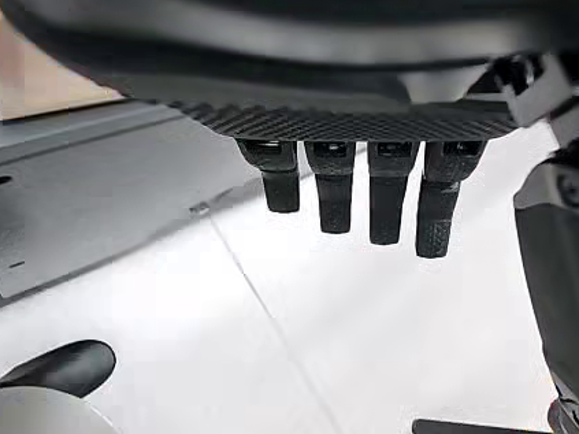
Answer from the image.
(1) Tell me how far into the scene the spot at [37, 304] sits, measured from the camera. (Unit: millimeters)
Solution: The depth is 567 mm.
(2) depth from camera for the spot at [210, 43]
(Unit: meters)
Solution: Estimated at 0.058 m.
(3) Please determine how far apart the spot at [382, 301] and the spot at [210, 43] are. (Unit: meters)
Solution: About 0.838 m apart.
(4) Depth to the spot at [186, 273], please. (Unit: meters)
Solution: I'd estimate 0.645 m.
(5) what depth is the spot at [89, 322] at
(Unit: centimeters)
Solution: Depth: 59.2 cm.
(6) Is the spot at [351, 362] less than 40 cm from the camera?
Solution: no
